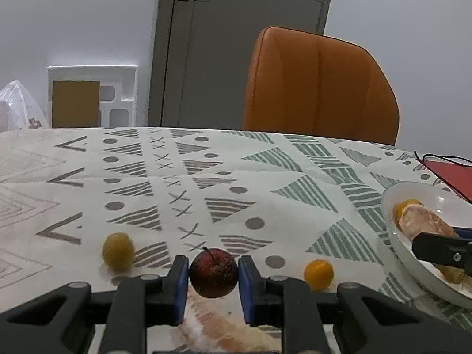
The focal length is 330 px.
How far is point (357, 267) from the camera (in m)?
0.27
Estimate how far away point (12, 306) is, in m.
0.18
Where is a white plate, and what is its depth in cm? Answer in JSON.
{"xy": [458, 212], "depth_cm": 34.0}
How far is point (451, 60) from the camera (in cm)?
83.7
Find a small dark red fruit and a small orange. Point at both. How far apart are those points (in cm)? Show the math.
Small dark red fruit: at (212, 272), depth ≈ 13.5 cm
Small orange: at (318, 274), depth ≈ 24.3 cm
Offset in the image plane ≈ 8.8 cm
Depth offset = 24.3 - 13.5 = 10.8 cm
Distance = √(offset in the image plane² + depth offset²) = √(8.8² + 10.8²) = 13.9 cm
